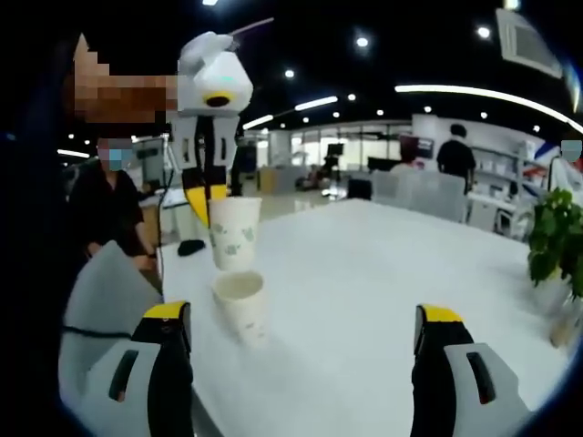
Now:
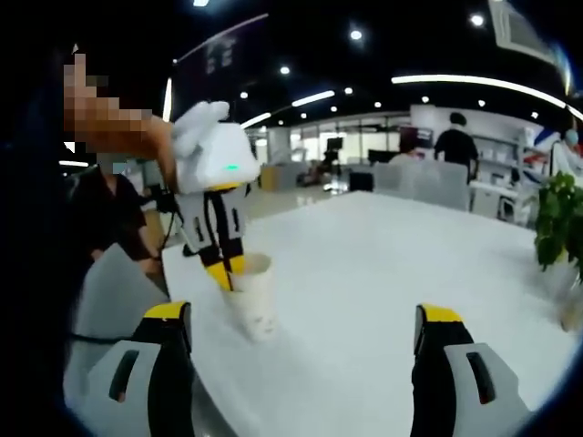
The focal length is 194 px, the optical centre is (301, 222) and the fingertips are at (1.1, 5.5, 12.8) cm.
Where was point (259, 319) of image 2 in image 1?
[250, 324]
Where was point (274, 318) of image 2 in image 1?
[266, 323]
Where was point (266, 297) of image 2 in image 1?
[258, 304]
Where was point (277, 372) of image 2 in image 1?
[267, 376]
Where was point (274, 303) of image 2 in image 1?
[267, 309]
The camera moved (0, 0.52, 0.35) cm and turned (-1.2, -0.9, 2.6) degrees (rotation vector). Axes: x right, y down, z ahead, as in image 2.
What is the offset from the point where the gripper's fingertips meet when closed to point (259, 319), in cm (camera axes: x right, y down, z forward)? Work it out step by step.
In image 1: (250, 324)
Lens distortion: too large to triangulate
Depth by eye ≈ 22.5 cm
Right of the camera ≈ -5.4 cm
Down from the camera ≈ 12.6 cm
Offset = (right, down, depth) − fingertips = (-5.4, 12.6, 22.5) − (1.1, 5.5, 12.8) = (-6.5, 7.1, 9.7) cm
Between the fingers? no
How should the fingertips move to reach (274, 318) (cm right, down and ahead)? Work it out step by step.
In image 1: (266, 323)
Lens distortion: too large to triangulate
Depth by eye ≈ 24.5 cm
Right of the camera ≈ -3.7 cm
Down from the camera ≈ 13.4 cm
Offset = (right, down, depth) − fingertips = (-3.7, 13.4, 24.5) − (1.1, 5.5, 12.8) = (-4.8, 7.9, 11.7) cm
Between the fingers? no
